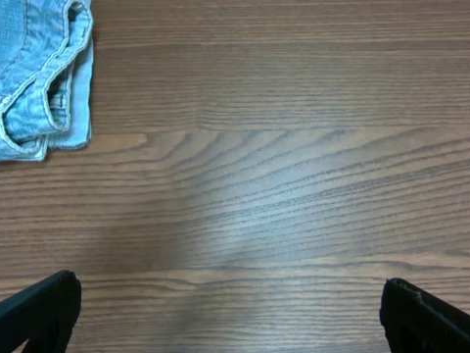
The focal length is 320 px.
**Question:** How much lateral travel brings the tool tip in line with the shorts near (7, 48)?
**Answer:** About 19.4 centimeters left.

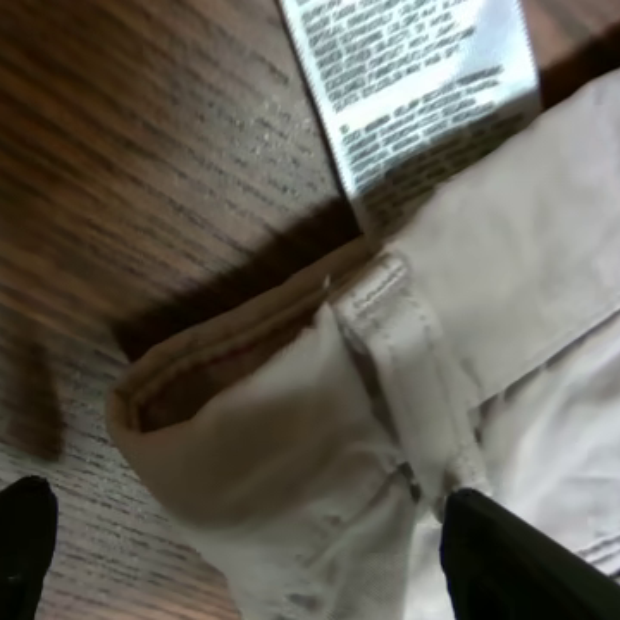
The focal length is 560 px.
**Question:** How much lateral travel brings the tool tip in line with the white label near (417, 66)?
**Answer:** About 2.8 centimeters right.

